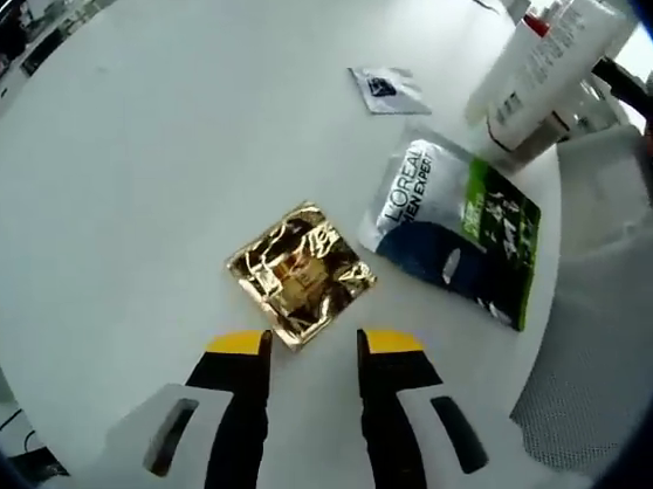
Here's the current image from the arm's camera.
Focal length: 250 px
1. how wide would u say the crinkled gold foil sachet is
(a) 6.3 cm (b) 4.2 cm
(a) 6.3 cm
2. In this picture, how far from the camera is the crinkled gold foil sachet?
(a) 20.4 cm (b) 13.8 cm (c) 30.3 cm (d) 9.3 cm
(b) 13.8 cm
